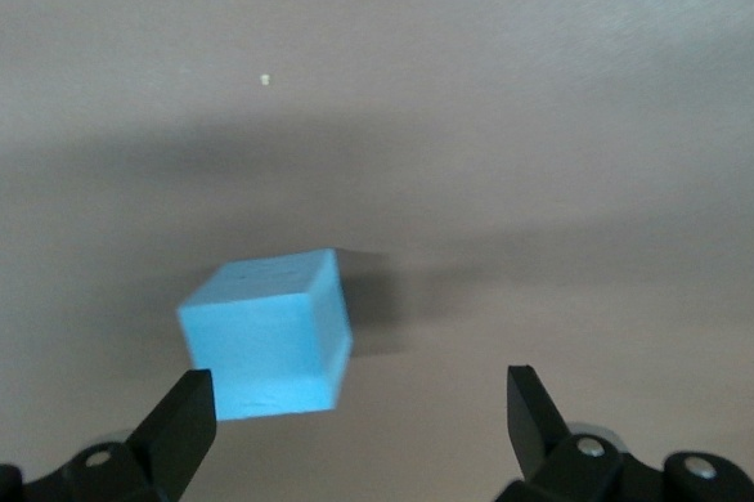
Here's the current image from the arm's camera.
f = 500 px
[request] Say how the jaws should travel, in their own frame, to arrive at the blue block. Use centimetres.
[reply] left: 4.2 centimeters, up: 0.1 centimeters, forward: 4.2 centimeters
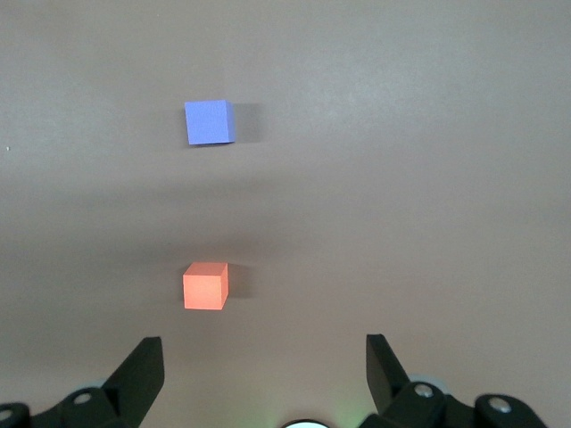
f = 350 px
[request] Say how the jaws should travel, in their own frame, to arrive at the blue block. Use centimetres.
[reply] left: 9.9 centimeters, up: 16.0 centimeters, forward: 35.4 centimeters
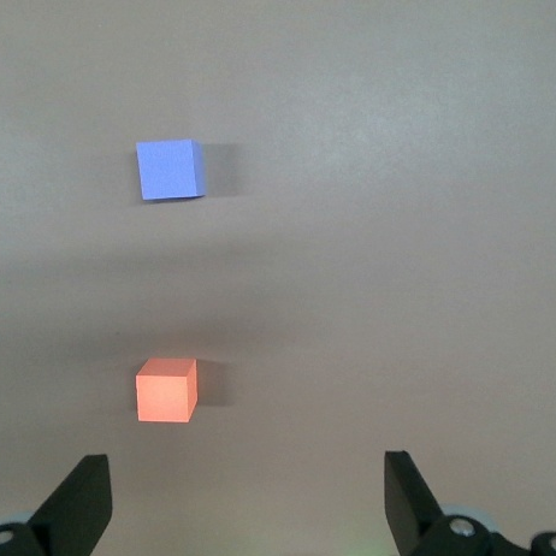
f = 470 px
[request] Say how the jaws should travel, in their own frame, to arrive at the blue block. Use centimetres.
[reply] left: 10.1 centimeters, up: 15.6 centimeters, forward: 35.4 centimeters
